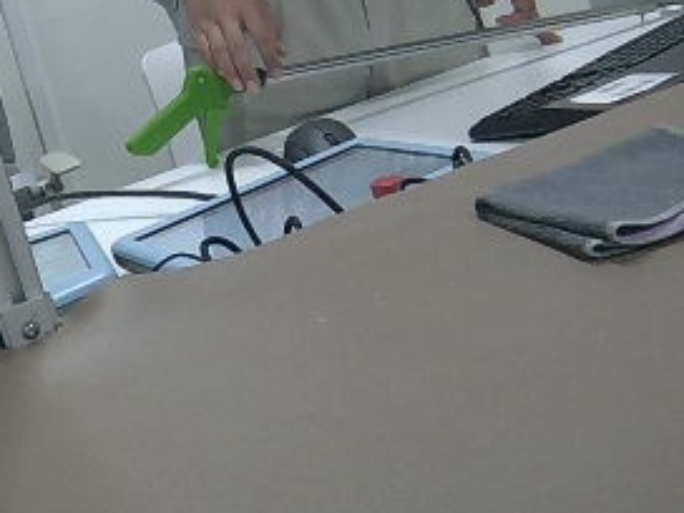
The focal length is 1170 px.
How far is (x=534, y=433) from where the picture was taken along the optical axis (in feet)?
1.436

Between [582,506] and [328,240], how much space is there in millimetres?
333

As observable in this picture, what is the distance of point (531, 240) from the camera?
62.8 cm

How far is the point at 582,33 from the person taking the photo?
1641mm

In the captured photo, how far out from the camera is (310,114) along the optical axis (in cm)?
152.3

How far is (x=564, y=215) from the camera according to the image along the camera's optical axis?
619 millimetres

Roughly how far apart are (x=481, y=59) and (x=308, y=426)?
121.3 cm

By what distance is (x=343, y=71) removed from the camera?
1.526 meters

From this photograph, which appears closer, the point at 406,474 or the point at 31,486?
the point at 406,474

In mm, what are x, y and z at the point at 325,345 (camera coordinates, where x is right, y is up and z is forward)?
(-8, -42, 549)

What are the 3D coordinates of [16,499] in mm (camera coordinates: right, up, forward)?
(-132, -99, 462)

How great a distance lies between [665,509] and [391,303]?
226mm

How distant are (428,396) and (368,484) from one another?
6.8cm

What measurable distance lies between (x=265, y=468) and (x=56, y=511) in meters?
0.084

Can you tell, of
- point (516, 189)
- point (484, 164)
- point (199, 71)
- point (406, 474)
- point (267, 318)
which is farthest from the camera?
point (199, 71)

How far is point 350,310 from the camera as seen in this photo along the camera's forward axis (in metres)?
0.587

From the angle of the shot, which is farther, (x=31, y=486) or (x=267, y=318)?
(x=267, y=318)

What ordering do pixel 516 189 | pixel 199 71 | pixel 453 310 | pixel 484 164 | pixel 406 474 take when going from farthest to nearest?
pixel 199 71 → pixel 484 164 → pixel 516 189 → pixel 453 310 → pixel 406 474

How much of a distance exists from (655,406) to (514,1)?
1232mm

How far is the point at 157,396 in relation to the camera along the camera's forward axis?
533 mm

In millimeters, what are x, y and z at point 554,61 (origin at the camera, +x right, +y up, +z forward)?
(258, 239, 1513)

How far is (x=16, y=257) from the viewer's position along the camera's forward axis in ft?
2.008

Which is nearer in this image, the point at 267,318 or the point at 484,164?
the point at 267,318
